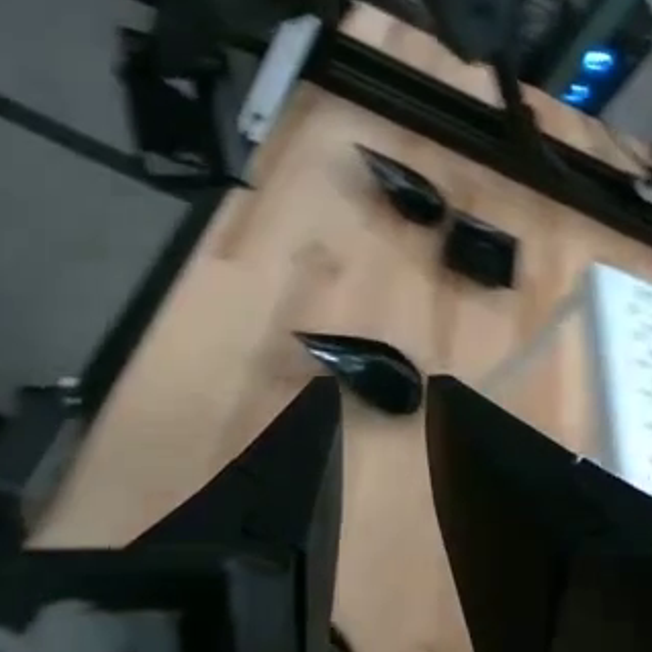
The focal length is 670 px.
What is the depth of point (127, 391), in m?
0.358
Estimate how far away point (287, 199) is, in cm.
49.2
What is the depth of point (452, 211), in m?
0.543
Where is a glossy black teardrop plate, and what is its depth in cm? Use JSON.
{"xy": [413, 197], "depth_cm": 52.8}
